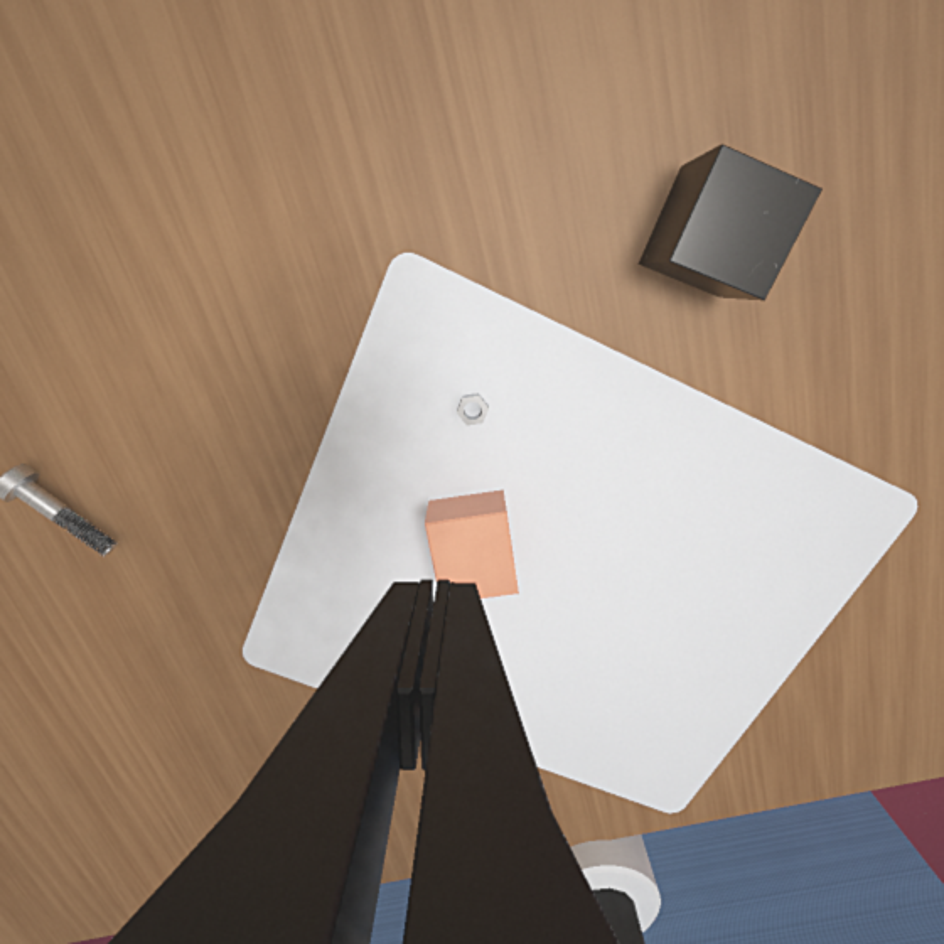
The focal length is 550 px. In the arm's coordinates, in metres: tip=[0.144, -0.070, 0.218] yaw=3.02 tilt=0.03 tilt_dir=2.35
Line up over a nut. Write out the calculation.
Nut: at (472, 418)
Where the gripper would land: (459, 383)
Gap right in the image ≈ 0.007 m
Gap up in the image ≈ -0.019 m
Image right, in the arm's axes = (cos(yaw), sin(yaw)) = (cos(3.02), sin(3.02)) = (-0.993, 0.121)
Image up, in the arm's axes = (-sin(yaw), cos(yaw)) = (-0.121, -0.993)
Move = gap right × image right + gap up × image up = 0.007 × (-0.993, 0.121) + (-0.019) × (-0.121, -0.993) = (-0.005, 0.020) m
Target = tip + move = (0.144, -0.070) + (-0.005, 0.020) = (0.139, -0.050) m
Length of the move = √((-0.005)² + 0.020²) = 0.021 m
Lined up already (within 0.02 m)? 0.021 ≥ 0.02, so no
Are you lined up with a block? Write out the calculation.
Block: at (472, 541)
Where the gripper would land: (459, 383)
Gap right in the image ≈ 0.008 m
Gap up in the image ≈ -0.083 m
Image right, in the arm's axes = (cos(yaw), sin(yaw)) = (cos(3.02), sin(3.02)) = (-0.993, 0.121)
Image up, in the arm's axes = (-sin(yaw), cos(yaw)) = (-0.121, -0.993)
Move = gap right × image right + gap up × image up = 0.008 × (-0.993, 0.121) + (-0.083) × (-0.121, -0.993) = (0.002, 0.083) m
Target = tip + move = (0.144, -0.070) + (0.002, 0.083) = (0.146, 0.013) m
Length of the move = √(0.002² + 0.083²) = 0.083 m
Lined up (within 0.02 m)? 0.083 ≥ 0.02, so no
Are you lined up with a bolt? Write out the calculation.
Bolt: at (53, 508)
Where the gripper would land: (459, 383)
Gap right in the image ≈ -0.239 m
Gap up in the image ≈ -0.073 m
Image right, in the arm's axes = (cos(yaw), sin(yaw)) = (cos(3.02), sin(3.02)) = (-0.993, 0.121)
Image up, in the arm's axes = (-sin(yaw), cos(yaw)) = (-0.121, -0.993)
Move = gap right × image right + gap up × image up = -0.239 × (-0.993, 0.121) + (-0.073) × (-0.121, -0.993) = (0.246, 0.044) m
Target = tip + move = (0.144, -0.070) + (0.246, 0.044) = (0.390, -0.026) m
Length of the move = √(0.246² + 0.044²) = 0.250 m
Lined up (within 0.02 m)? 0.250 ≥ 0.02, so no
